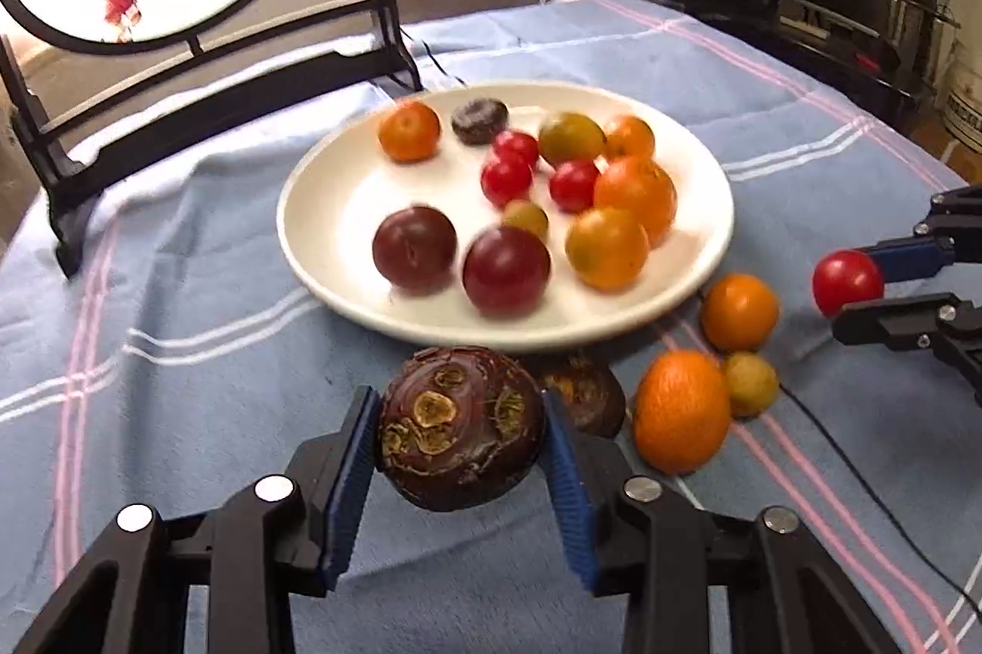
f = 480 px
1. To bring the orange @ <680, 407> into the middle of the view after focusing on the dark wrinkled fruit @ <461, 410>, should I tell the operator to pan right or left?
right
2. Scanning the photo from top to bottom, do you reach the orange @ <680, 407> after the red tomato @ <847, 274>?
yes
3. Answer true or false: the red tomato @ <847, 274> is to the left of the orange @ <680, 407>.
false
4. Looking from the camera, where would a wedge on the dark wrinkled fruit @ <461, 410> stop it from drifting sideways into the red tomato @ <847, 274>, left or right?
right
